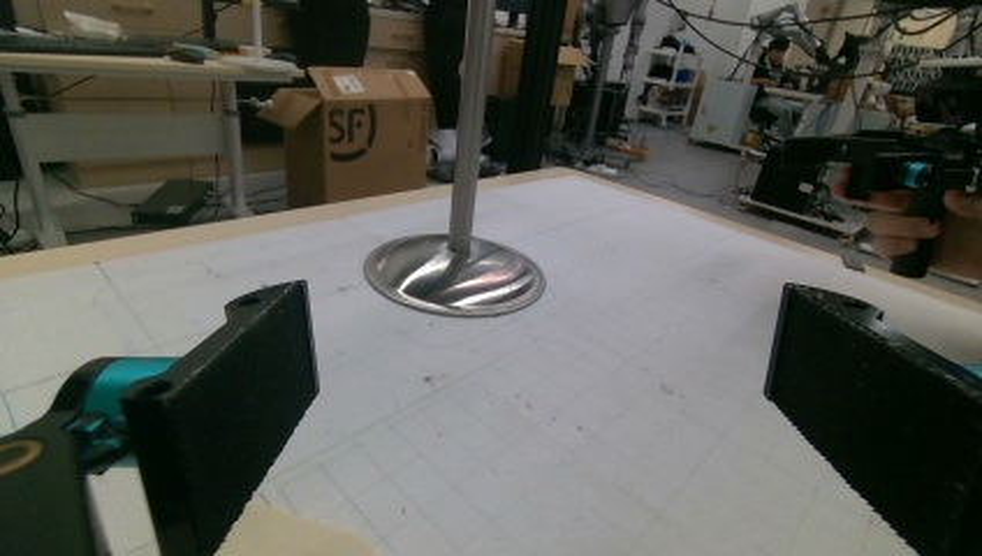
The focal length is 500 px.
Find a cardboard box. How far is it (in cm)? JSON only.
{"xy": [355, 121], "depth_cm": 187.5}
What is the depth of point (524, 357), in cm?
32.3
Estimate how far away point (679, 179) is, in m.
3.647
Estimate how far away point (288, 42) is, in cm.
231.4
